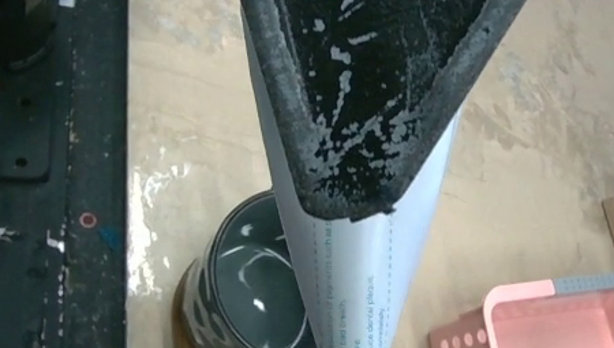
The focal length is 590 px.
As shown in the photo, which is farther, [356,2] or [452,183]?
[452,183]

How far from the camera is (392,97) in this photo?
7.3cm

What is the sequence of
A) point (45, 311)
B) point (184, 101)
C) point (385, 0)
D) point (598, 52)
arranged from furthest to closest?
1. point (598, 52)
2. point (184, 101)
3. point (45, 311)
4. point (385, 0)

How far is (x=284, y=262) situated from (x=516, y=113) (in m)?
0.307

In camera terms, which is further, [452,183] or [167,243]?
[452,183]

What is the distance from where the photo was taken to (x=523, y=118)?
0.562 m

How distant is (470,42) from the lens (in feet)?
0.229

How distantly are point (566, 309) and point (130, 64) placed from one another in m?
0.392

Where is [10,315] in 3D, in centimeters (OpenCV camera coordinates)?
(-16.5, 8.0, 34.2)

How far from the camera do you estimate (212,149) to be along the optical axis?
430 millimetres

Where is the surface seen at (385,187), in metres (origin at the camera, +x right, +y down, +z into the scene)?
(0.010, 0.002, 0.078)

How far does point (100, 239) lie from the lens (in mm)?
382

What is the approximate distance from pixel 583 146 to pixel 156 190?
420 millimetres

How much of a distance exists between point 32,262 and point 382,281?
31.9cm

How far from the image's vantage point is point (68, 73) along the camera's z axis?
0.415 m

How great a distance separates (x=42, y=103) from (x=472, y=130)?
0.346 metres

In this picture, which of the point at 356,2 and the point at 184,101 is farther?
the point at 184,101

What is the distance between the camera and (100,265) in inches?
14.80

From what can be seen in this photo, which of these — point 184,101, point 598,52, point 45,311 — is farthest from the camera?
point 598,52

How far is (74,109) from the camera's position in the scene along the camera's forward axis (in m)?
0.411

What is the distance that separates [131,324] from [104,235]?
59 mm

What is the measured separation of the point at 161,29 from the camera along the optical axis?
0.453m

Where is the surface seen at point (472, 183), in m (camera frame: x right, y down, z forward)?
(0.145, 0.008, 0.507)
